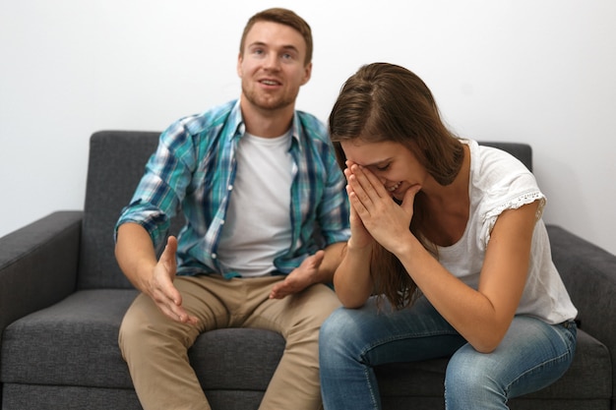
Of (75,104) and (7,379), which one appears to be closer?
(7,379)

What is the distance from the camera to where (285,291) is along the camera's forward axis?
2.04m

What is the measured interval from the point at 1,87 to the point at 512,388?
1995 millimetres

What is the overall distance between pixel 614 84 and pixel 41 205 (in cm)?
199

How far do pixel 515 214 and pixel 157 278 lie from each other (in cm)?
82

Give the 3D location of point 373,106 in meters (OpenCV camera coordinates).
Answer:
(0.13, -0.19, 1.56)

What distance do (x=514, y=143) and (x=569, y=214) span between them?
370mm

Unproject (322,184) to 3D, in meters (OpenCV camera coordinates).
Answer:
(0.04, -0.06, 2.31)

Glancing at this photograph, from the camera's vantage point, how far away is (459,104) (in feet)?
8.91

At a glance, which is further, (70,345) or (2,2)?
(2,2)

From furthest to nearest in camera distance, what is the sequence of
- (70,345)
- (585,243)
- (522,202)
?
1. (585,243)
2. (70,345)
3. (522,202)

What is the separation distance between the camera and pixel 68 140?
9.04ft

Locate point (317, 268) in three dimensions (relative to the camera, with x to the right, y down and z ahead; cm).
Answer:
(2, 16, 207)

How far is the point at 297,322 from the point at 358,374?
30 centimetres

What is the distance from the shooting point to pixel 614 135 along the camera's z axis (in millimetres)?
2738

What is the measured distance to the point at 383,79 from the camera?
158 centimetres

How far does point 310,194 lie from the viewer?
228 cm

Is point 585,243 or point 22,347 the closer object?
point 22,347

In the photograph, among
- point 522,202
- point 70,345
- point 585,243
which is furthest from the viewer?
point 585,243

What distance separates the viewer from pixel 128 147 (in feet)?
8.37

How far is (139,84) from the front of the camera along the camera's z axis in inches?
107

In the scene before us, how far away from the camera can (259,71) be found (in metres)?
2.23

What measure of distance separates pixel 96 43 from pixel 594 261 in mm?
1715
